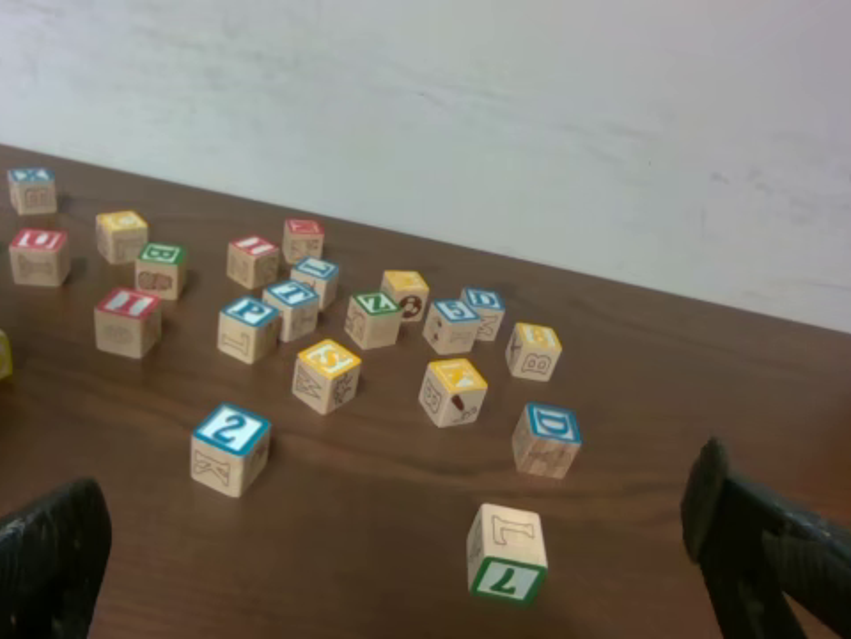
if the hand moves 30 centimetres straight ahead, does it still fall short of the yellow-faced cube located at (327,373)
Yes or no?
no
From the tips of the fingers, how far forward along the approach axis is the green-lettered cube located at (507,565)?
Estimated 11.8 centimetres.
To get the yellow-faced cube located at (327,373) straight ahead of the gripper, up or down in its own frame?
For pointing at the yellow-faced cube located at (327,373), the required vertical shift in the gripper frame is down.
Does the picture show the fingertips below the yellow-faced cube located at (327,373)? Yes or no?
Yes.
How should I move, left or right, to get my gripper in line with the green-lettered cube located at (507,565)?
Right, that's it.
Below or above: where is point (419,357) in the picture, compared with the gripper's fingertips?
In the picture, point (419,357) is above the gripper's fingertips.
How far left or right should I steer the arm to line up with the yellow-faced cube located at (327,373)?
Estimate: 3.9 centimetres to the left.
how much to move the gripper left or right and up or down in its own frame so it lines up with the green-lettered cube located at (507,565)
You'd move 5.3 centimetres to the right and 13.9 centimetres down.
